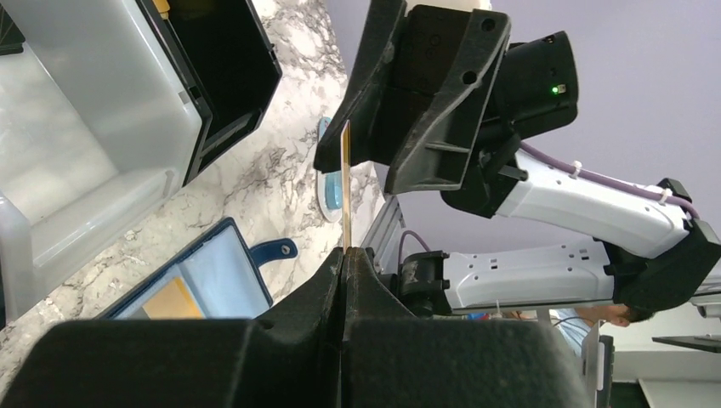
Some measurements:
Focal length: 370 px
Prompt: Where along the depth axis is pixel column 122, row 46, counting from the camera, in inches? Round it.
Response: Estimated at 8 in.

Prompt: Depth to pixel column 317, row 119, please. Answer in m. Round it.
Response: Somewhere near 0.55 m.

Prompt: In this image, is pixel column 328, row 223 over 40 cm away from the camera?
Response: yep

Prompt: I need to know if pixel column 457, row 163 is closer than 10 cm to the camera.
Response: nope

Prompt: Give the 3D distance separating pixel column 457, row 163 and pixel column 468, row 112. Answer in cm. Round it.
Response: roughly 3 cm

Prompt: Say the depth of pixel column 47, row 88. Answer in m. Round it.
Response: Maybe 0.22 m.

